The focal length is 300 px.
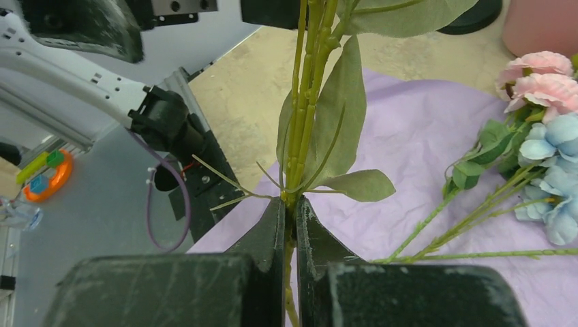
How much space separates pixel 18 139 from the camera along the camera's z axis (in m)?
0.886

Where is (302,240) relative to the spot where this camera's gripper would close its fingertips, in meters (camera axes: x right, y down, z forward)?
(0.004, -0.004, -0.059)

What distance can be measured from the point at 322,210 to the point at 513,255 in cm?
22.5

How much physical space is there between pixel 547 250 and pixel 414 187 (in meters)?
0.148

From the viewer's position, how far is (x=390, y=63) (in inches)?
20.08

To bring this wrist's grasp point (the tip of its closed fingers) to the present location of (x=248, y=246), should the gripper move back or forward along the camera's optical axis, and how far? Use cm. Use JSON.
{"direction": "back", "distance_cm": 6.5}

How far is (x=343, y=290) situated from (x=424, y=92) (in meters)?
0.459

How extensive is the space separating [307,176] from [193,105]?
587 millimetres

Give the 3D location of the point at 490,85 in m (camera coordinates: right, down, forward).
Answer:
(0.282, -0.119, 0.422)

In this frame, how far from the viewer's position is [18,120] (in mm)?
844

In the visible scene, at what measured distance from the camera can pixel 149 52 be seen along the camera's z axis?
692mm

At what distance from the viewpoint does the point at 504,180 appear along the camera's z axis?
0.354 m

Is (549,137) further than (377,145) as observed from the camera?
No

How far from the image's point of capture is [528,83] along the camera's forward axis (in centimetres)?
32.4

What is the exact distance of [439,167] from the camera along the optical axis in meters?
0.392

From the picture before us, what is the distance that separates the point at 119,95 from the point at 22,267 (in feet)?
1.566

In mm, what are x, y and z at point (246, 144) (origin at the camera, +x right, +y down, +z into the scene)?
(-89, -42, 548)

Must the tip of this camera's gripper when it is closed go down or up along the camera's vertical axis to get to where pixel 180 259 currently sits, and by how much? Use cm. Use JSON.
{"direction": "up", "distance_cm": 1.6}

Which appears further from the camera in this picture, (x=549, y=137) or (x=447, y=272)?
(x=549, y=137)

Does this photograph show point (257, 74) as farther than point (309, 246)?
Yes

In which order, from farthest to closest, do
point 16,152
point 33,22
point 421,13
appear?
point 16,152, point 33,22, point 421,13

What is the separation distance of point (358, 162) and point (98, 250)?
1.667 feet

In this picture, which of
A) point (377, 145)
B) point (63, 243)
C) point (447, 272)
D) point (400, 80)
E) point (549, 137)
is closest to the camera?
point (447, 272)

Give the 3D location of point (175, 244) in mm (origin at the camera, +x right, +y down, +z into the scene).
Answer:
(-195, 127, 483)

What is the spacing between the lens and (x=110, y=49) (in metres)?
0.112

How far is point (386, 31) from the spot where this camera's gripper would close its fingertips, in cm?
9.3

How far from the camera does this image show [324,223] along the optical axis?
415 mm
